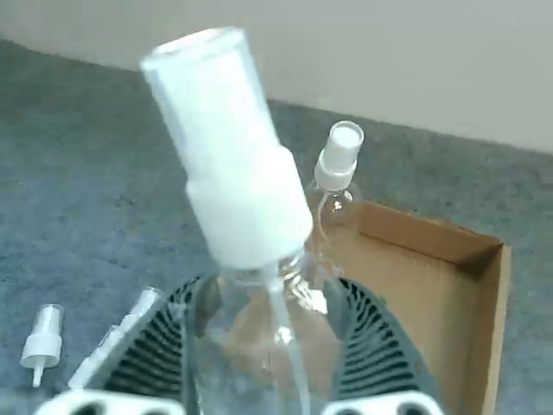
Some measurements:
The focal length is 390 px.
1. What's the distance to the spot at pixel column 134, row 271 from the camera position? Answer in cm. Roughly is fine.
32
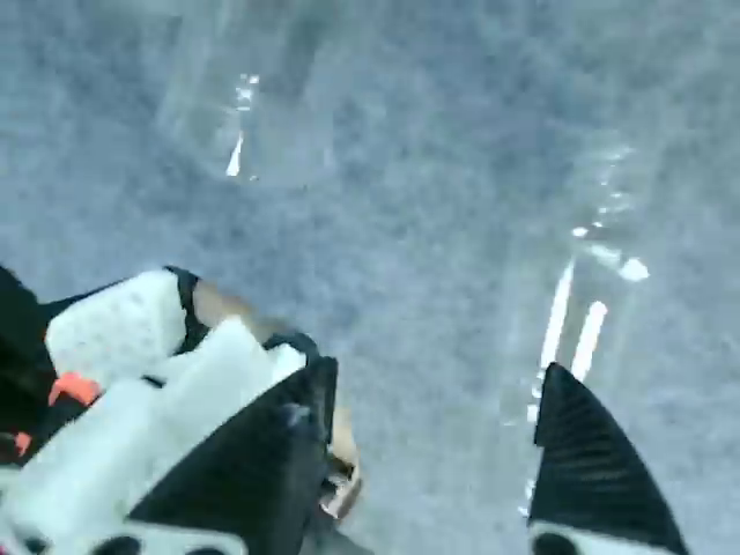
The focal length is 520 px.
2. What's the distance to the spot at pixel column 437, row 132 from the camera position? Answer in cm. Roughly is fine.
15
